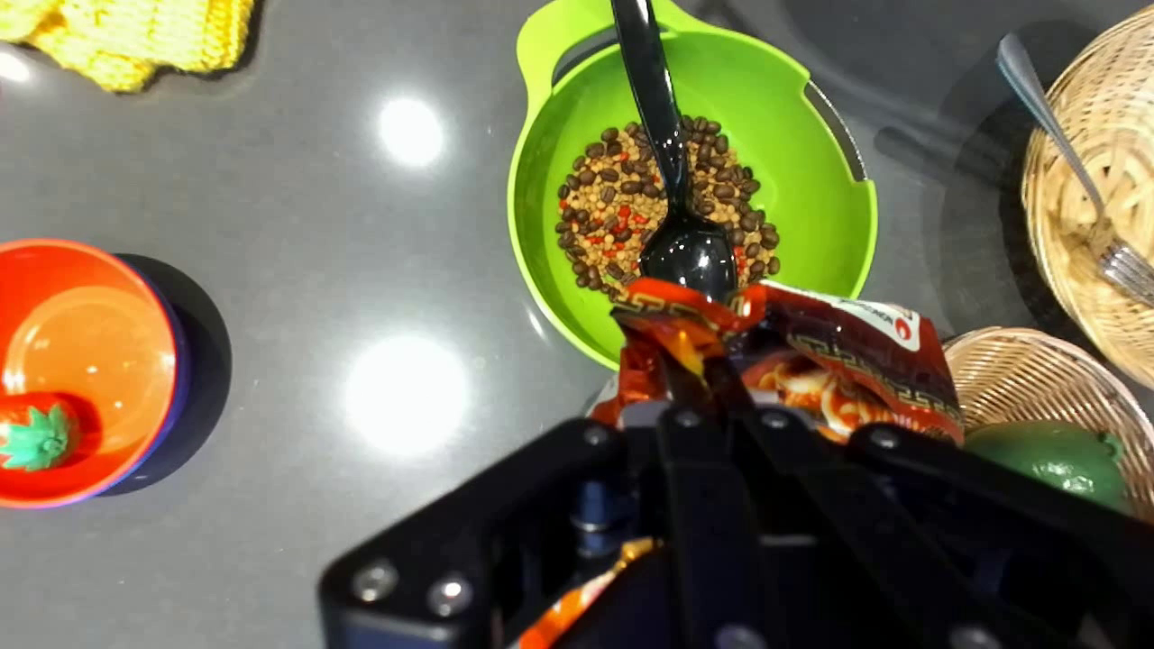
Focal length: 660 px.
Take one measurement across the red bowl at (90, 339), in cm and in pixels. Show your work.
True size: about 13.3 cm
Edge pixels: (89, 246), (89, 496)
Size in the image = 496 - 246 = 250 px
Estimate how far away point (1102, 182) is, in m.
0.432
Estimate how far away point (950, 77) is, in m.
0.442
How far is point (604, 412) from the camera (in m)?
0.154
